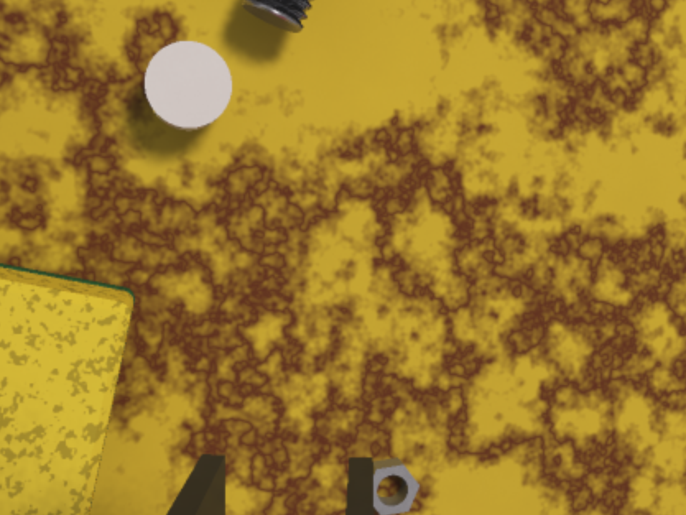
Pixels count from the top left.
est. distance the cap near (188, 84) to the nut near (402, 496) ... 12.1cm.
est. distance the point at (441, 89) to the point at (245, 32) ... 5.3cm.
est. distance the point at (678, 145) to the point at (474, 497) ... 11.3cm.
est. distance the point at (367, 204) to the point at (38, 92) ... 8.6cm.
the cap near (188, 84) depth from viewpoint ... 22.2cm.
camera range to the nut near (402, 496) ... 25.8cm.
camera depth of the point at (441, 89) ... 25.3cm.
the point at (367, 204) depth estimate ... 25.3cm.
